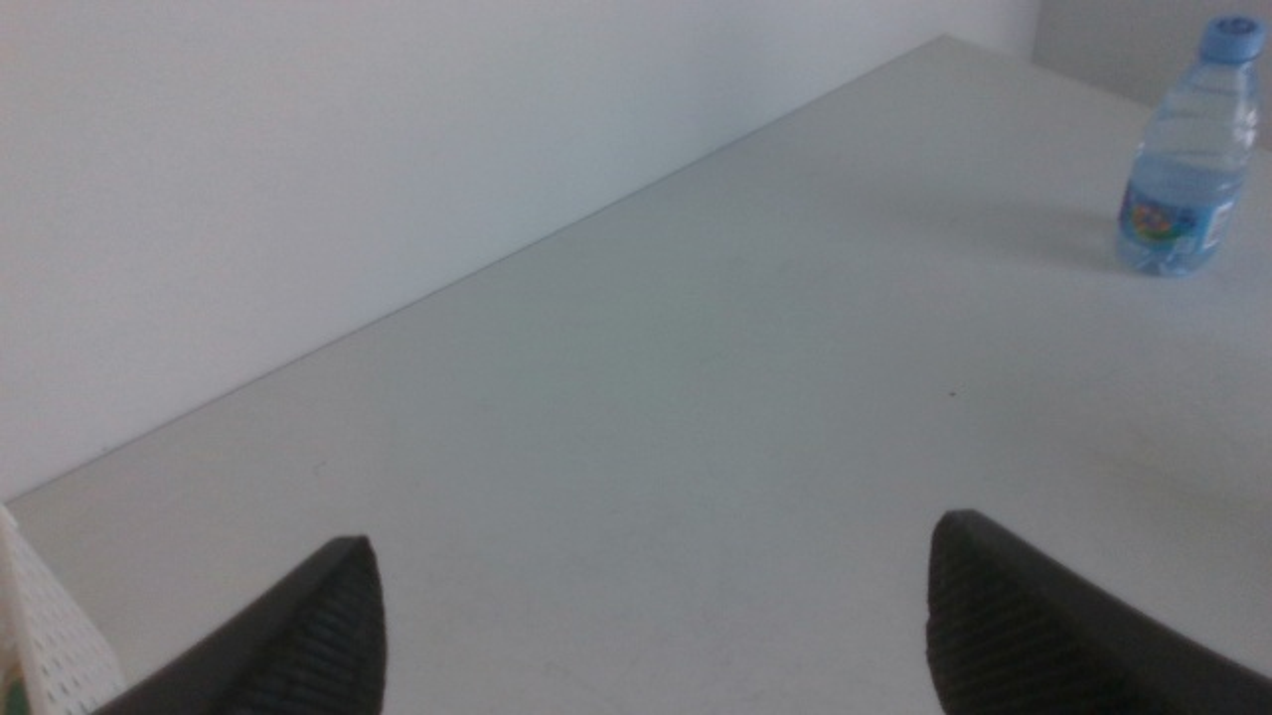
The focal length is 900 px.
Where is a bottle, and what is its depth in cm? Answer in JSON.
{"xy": [1187, 147], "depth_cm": 55.2}
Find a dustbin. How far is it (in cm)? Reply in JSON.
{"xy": [40, 636], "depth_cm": 36.8}
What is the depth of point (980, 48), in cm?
90.6
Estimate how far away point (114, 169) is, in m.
0.551
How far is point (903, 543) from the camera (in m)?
0.494
